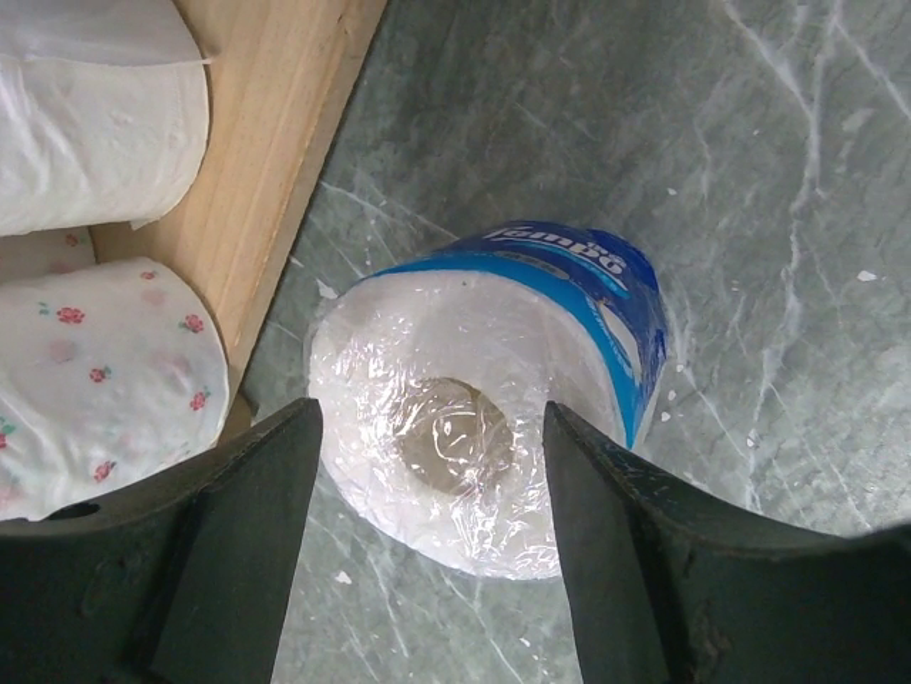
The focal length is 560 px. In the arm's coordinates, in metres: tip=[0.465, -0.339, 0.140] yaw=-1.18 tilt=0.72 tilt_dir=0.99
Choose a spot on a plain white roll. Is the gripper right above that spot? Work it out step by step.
Plain white roll: at (403, 331)
Going straight down, the gripper lands at: (471, 405)
Gap right in the image ≈ -0.020 m
Gap up in the image ≈ 0.019 m
Image right, in the arm's axes = (cos(yaw), sin(yaw)) = (cos(-1.18), sin(-1.18)) = (0.381, -0.925)
Image up, in the arm's axes = (-sin(yaw), cos(yaw)) = (0.925, 0.381)
Move = gap right · image right + gap up · image up = -0.020 · (0.381, -0.925) + 0.019 · (0.925, 0.381) = (0.010, 0.026) m
New position = tip + move = (0.465, -0.339) + (0.010, 0.026) = (0.475, -0.313) m
Length of the move = √(0.010² + 0.026²) = 0.028 m
Lined up (within 0.02 m)? 0.028 ≥ 0.02, so no
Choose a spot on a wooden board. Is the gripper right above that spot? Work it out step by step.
Wooden board: at (289, 56)
Going straight down, the gripper lands at: (471, 405)
Gap right in the image ≈ -0.096 m
Gap up in the image ≈ 0.105 m
Image right, in the arm's axes = (cos(yaw), sin(yaw)) = (cos(-1.18), sin(-1.18)) = (0.381, -0.925)
Image up, in the arm's axes = (-sin(yaw), cos(yaw)) = (0.925, 0.381)
Move = gap right · image right + gap up · image up = -0.096 · (0.381, -0.925) + 0.105 · (0.925, 0.381) = (0.061, 0.129) m
New position = tip + move = (0.465, -0.339) + (0.061, 0.129) = (0.526, -0.210) m
Length of the move = √(0.061² + 0.129²) = 0.143 m
Lined up (within 0.02 m)? 0.143 ≥ 0.02, so no
